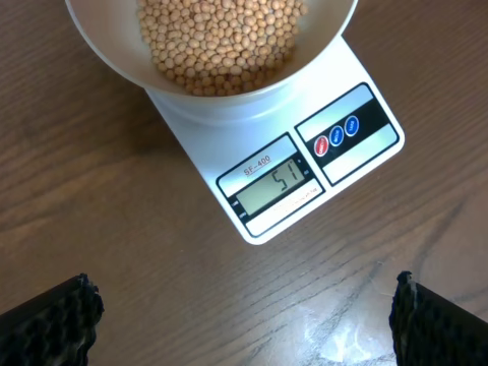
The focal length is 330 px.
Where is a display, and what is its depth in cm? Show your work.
Location: (283, 178)
Opposite edges: (243, 206), (298, 169)
Apparent size = √((298 − 243)² + (206 − 169)²) = 66 px
Physical size ≈ 5.1 cm
Depth = focal length × physical size / apparent size = 330 × 5.1 / 66 = 25.5 cm
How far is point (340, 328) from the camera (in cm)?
26.4
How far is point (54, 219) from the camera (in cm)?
26.8
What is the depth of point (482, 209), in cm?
27.1
